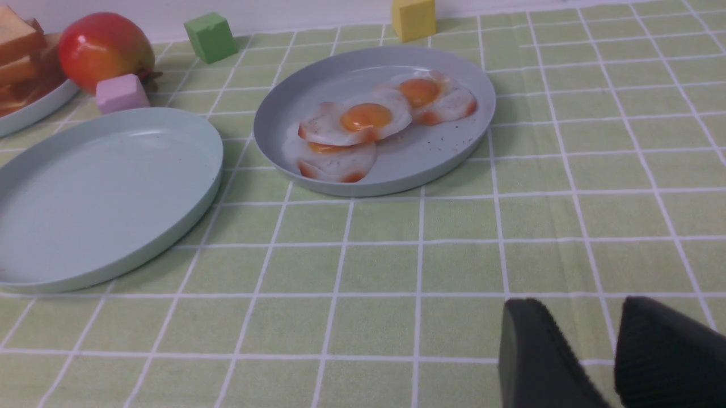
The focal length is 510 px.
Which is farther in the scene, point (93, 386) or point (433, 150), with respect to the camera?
point (433, 150)

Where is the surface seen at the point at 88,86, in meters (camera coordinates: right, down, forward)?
(-0.254, -0.113, 0.460)

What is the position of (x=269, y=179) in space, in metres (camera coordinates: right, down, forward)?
(-0.077, -0.025, 0.378)

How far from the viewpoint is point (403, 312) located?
278mm

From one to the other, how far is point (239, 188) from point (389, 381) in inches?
7.55

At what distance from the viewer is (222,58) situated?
535 mm

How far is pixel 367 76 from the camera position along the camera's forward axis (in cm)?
46.0

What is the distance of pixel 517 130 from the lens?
0.381m

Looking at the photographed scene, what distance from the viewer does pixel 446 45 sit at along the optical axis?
0.493 m

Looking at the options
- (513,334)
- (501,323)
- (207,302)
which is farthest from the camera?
(207,302)

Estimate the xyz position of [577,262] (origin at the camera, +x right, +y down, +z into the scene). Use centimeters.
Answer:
(11.3, 2.7, 28.7)

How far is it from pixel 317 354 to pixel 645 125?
0.277m

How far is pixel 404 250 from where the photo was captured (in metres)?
0.311

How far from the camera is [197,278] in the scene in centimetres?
31.6

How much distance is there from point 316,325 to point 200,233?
118 millimetres

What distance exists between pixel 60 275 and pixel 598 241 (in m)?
0.332

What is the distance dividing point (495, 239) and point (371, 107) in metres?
0.149

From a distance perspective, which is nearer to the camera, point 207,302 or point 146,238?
point 207,302

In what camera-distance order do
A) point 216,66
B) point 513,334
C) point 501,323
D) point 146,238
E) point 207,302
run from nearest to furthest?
1. point 513,334
2. point 501,323
3. point 207,302
4. point 146,238
5. point 216,66

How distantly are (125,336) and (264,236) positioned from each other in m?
0.098

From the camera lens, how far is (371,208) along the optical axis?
0.341 metres

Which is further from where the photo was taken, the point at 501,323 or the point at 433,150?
the point at 433,150

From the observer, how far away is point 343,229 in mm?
330
